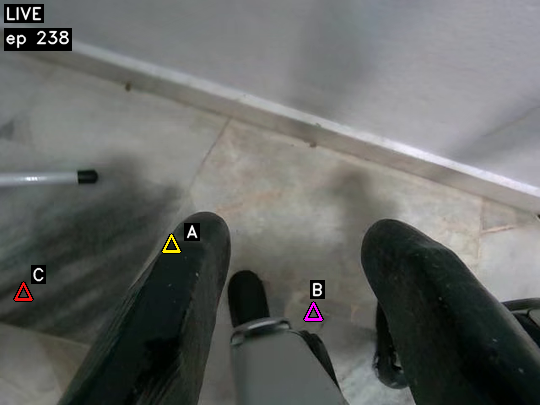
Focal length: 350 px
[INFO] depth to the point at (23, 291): 61.9cm
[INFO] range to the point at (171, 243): 7.5cm
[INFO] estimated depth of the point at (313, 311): 64.4cm
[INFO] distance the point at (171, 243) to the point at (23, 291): 71.4cm
